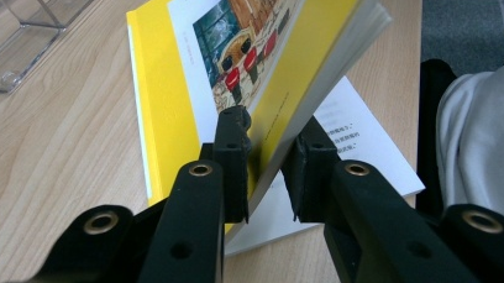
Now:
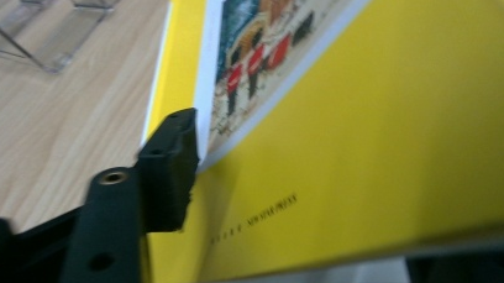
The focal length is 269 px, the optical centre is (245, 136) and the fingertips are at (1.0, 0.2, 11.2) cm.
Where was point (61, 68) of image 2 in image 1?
[11, 87]
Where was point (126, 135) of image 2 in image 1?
[98, 152]
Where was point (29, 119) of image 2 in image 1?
out of view
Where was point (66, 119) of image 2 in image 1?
[25, 140]
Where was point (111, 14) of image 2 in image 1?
[65, 33]
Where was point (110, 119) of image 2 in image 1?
[78, 137]
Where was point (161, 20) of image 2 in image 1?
[121, 41]
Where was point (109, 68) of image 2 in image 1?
[69, 87]
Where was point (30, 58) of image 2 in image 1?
out of view
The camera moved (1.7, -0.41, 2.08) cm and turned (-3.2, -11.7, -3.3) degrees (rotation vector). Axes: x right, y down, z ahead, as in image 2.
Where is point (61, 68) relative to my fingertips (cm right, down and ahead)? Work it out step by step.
In image 1: (11, 87)
Lens distortion: small
With the camera's turn undone = (11, 87) rotated by (3.2, 11.7, 3.3) degrees = (95, 69)
Shift in x = 95 − 61 = 34 px
Pixels from centre = 95 − 245 = -150 px
Depth = (focal length × move right − pixels from centre × move ahead) / shift = (269 × 1.7 − (-150) × 2.08) / 34 = (457.3 − (-312)) / 34 = 769.3 / 34 = 22.6 cm
Right of the camera ≈ -15.7 cm
Down from the camera ≈ -5.7 cm
Offset = (right, down, depth) − fingertips = (-15.7, -5.7, 22.6) − (1.0, 0.2, 11.2) = (-16.7, -5.9, 11.4) cm
Between the fingers? no
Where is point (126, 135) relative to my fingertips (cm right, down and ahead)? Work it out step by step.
In image 1: (98, 152)
Lens distortion: small
With the camera's turn undone = (98, 152) rotated by (3.2, 11.7, 3.3) degrees = (163, 130)
Shift in x = 163 − 126 = 37 px
Pixels from centre = 163 − 245 = -82 px
Depth = (focal length × move right − pixels from centre × move ahead) / shift = (269 × 1.7 − (-82) × 2.08) / 37 = (457.3 − (-170.56)) / 37 = 627.86 / 37 = 17.0 cm
Right of the camera = (x − centre x) × depth / focal length = (126 − 245) × 17.0 / 269 = -7.5 cm
Down from the camera = (y − centre y) × depth / focal length = (135 − 136) × 17.0 / 269 = -0.1 cm
Offset = (right, down, depth) − fingertips = (-7.5, -0.1, 17.0) − (1.0, 0.2, 11.2) = (-8.5, -0.3, 5.8) cm
Between the fingers? no
